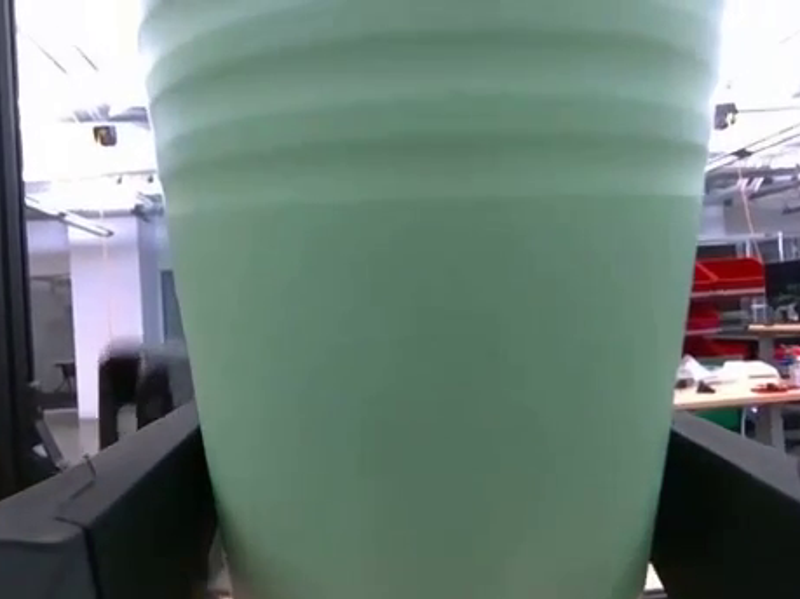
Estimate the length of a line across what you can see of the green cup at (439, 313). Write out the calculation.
Real size ~ 6.3 cm
Opposite edges: (183, 313), (684, 313)
Apparent size = 684 - 183 = 501 px
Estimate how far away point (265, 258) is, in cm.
6.2
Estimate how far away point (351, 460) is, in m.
0.065
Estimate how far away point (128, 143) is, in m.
4.392
